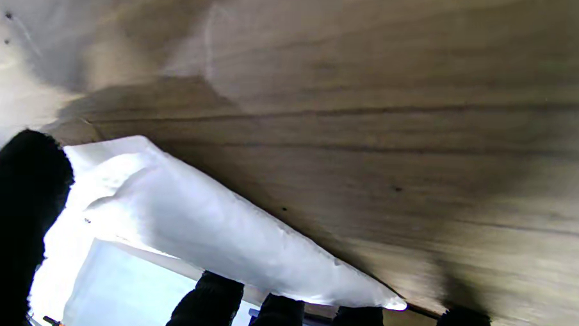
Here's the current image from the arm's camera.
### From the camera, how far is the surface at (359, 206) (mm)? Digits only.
95

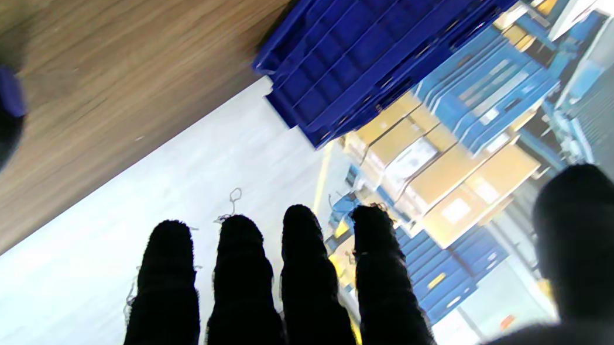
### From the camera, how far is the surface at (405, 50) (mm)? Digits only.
293

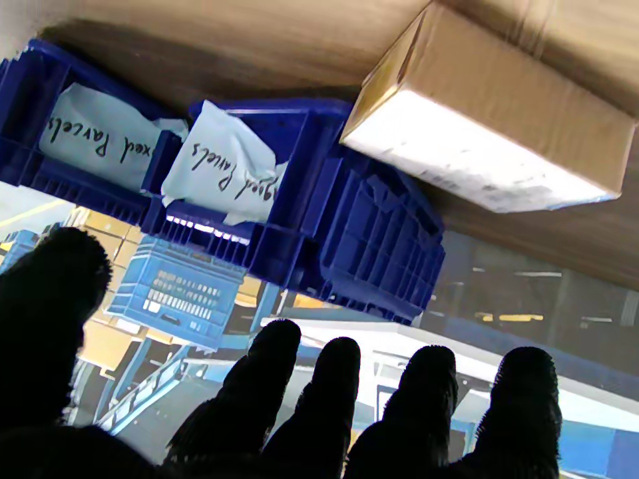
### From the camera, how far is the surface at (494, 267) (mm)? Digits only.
517

